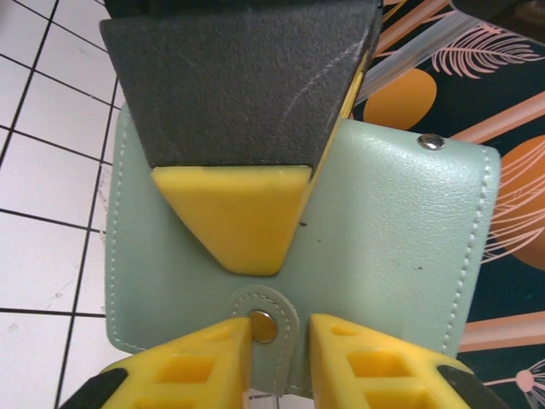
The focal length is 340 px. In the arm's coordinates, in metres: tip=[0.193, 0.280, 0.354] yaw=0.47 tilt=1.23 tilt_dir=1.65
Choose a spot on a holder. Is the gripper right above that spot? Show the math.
Holder: pixel (400, 239)
Where the gripper would land: (279, 332)
Gap right in the image ≈ 0.005 m
Gap up in the image ≈ 0.017 m
Image right, in the arm's axes = (cos(yaw), sin(yaw)) = (cos(0.47), sin(0.47)) = (0.892, 0.453)
Image up, in the arm's axes = (-sin(yaw), cos(yaw)) = (-0.453, 0.892)
Move = gap right * image right + gap up * image up = 0.005 * (0.892, 0.453) + 0.017 * (-0.453, 0.892) = (-0.003, 0.017) m
Goal = tip + move = (0.193, 0.280) + (-0.003, 0.017) = (0.190, 0.297) m
Length of the move = sqrt((-0.003)^2 + 0.017^2) = 0.017 m
Lined up (within 0.02 m)? 0.017 < 0.02, so yes
